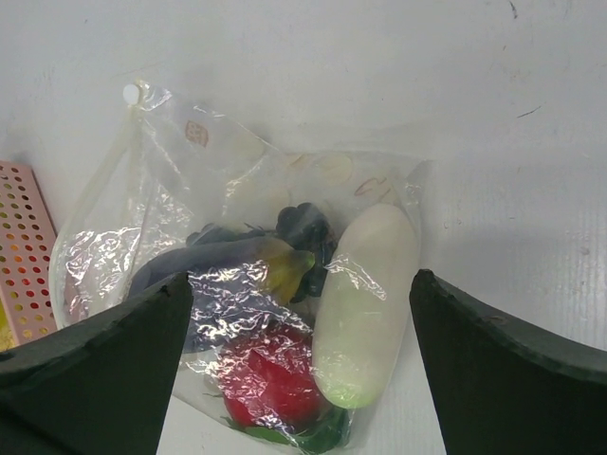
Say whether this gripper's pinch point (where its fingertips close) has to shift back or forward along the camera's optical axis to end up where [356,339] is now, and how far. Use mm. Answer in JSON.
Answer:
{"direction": "forward", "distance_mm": 105}

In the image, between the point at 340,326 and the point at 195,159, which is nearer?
the point at 340,326

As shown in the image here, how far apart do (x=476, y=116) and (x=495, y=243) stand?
0.084 m

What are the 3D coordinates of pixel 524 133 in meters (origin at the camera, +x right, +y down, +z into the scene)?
(0.138, -0.059, 0.256)

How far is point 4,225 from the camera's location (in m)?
0.460

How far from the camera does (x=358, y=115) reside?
0.310 meters

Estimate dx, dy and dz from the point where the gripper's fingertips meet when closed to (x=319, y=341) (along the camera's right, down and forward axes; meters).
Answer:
(0.012, 0.056, 0.112)

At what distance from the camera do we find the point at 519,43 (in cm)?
25.9

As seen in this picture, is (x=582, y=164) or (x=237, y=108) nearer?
(x=582, y=164)

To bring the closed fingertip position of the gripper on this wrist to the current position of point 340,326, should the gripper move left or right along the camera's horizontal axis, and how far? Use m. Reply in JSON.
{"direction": "right", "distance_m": 0.025}

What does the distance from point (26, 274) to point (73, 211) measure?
0.283 feet

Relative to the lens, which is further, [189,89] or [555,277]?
[189,89]

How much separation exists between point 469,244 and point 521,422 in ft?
0.685

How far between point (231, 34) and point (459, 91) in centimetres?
21.4

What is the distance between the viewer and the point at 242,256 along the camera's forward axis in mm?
247

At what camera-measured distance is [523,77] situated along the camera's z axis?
25.7 cm

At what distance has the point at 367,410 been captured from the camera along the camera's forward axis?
30.2 cm

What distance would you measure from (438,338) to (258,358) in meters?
0.167

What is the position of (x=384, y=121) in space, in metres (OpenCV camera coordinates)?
(0.059, -0.078, 0.300)

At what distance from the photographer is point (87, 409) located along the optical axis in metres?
0.078

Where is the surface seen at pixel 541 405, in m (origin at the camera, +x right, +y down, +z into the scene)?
(0.040, 0.030, 0.069)

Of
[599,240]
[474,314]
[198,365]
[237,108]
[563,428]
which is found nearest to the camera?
[563,428]

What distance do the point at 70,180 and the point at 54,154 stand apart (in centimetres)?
5.1

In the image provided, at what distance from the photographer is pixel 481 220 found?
0.267 metres

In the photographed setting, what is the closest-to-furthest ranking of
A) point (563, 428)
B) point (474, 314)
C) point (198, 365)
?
point (563, 428), point (474, 314), point (198, 365)

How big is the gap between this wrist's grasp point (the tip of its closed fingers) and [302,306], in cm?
11.6

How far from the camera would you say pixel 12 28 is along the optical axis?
57.7 cm
